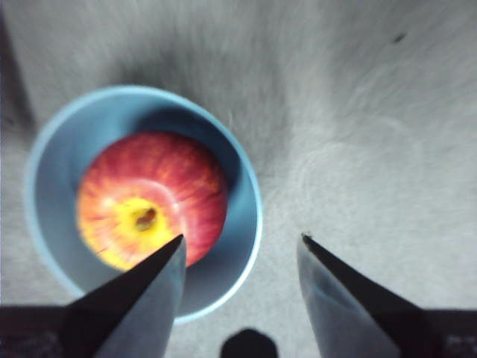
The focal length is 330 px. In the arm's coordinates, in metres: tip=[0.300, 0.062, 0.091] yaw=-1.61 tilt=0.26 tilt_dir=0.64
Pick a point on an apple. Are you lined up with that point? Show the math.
Apple: at (153, 198)
Going straight down, the gripper lands at: (256, 215)
Offset right in the picture: about -0.048 m
Offset up in the picture: about 0.010 m
Picture right, in the arm's axes = (cos(yaw), sin(yaw)) = (cos(-1.61), sin(-1.61)) = (-0.039, -0.999)
Picture up, in the arm's axes = (-sin(yaw), cos(yaw)) = (0.999, -0.039)
Move = offset right * picture right + offset up * picture up = -0.048 * (-0.039, -0.999) + 0.010 * (0.999, -0.039) = (0.012, 0.048) m
Goal = tip + move = (0.300, 0.062) + (0.012, 0.048) = (0.312, 0.110) m
Distance to move = sqrt(0.012^2 + 0.048^2) = 0.049 m
Lined up (within 0.02 m)? 0.049 >= 0.02, so no
